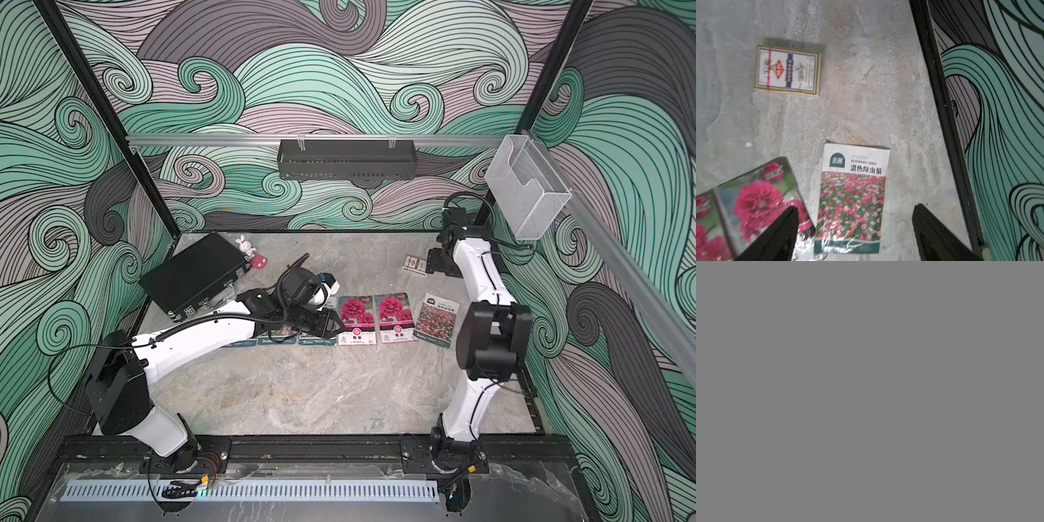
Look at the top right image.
Q1. Say the depth of the red-pink field packet at 852,198. Report lengths in inches.
A1. 10.0

Q2. what is distance of the red-and-white card box at 787,69 to the camera
Report lengths in inches.
A2. 8.5

Q3. Length of the red-and-white card box at 787,69 (longest side)? Report lengths in inches.
A3. 3.5

